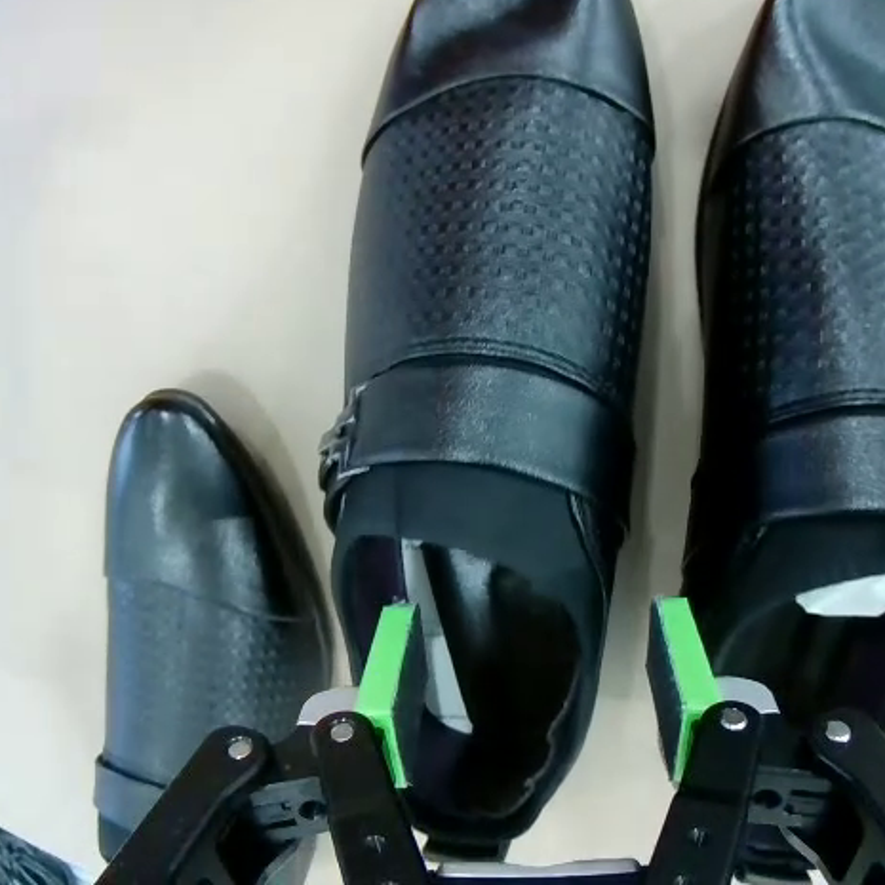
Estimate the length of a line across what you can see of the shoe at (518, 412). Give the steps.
Actual span ≈ 6.7 cm
Edges: (349, 400), (630, 421)
Apparent span = √((630 - 349)² + (421 - 400)²) = 282 px
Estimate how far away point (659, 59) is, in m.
0.191
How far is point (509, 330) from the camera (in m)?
0.149
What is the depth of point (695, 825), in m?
0.079
